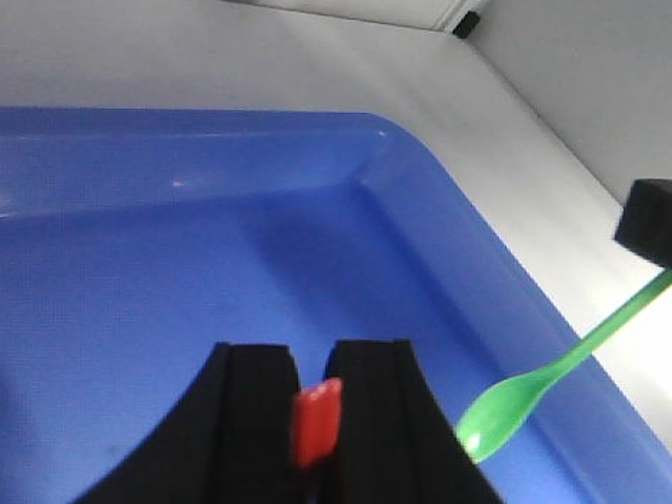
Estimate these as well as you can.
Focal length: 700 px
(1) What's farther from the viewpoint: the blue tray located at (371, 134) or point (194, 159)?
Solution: blue tray located at (371, 134)
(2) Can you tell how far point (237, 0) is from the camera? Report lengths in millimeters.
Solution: 463
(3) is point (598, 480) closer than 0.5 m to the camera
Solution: Yes
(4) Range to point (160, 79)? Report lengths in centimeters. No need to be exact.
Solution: 35
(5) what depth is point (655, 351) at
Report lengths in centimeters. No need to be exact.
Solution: 46
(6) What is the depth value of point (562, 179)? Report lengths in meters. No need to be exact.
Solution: 0.56
